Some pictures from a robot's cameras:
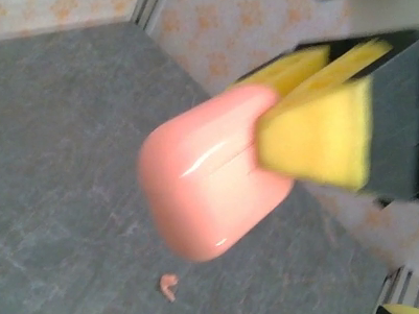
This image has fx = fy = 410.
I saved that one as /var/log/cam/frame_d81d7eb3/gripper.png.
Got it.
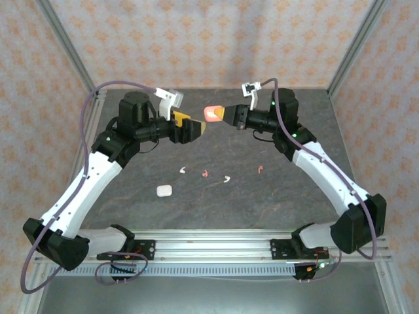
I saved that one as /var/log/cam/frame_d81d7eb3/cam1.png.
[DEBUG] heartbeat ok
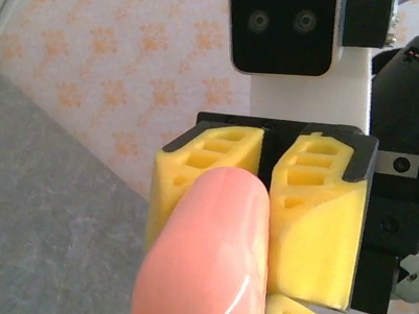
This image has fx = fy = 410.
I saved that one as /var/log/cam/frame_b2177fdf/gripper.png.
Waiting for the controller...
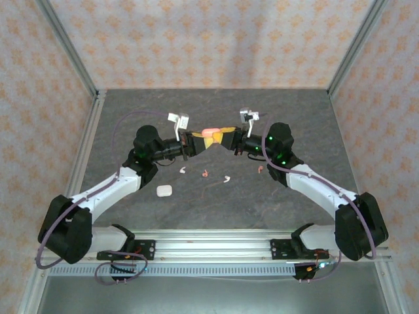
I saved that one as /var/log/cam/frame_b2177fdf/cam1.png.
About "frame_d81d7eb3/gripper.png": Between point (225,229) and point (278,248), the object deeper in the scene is point (278,248).
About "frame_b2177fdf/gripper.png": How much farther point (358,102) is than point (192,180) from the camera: 6.2 cm.
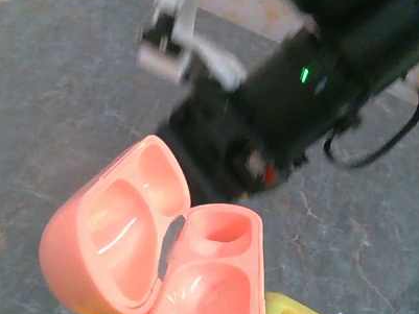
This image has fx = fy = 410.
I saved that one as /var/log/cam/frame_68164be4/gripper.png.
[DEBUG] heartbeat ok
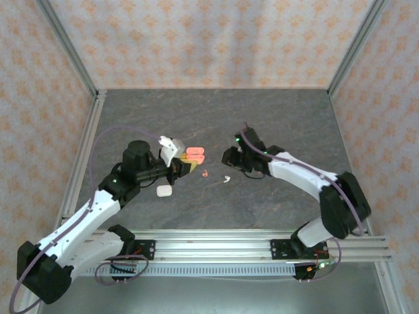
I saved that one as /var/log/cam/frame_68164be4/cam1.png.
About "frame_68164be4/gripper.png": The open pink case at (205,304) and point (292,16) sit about 74.0 cm from each other.
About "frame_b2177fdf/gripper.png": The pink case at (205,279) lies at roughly 6.1 cm from the camera.
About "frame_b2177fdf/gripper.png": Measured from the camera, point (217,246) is 6.6 cm away.
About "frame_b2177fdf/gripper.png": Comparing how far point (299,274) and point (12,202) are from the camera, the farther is point (12,202).
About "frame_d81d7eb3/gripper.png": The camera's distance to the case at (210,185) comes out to 11.4 cm.
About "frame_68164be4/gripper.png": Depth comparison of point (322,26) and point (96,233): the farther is point (322,26).
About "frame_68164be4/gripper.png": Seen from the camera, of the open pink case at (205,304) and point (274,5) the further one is point (274,5).
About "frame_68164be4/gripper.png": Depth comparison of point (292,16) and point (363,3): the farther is point (292,16).
